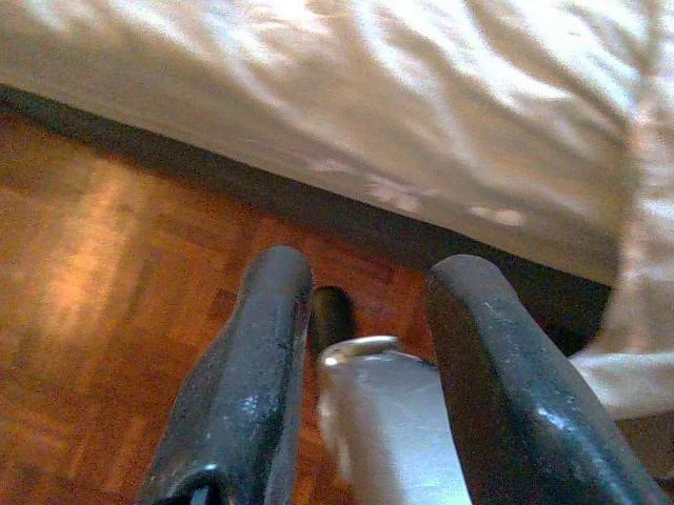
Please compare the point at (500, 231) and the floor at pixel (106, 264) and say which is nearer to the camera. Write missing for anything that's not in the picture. point at (500, 231)
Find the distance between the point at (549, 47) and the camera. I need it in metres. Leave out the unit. 0.244
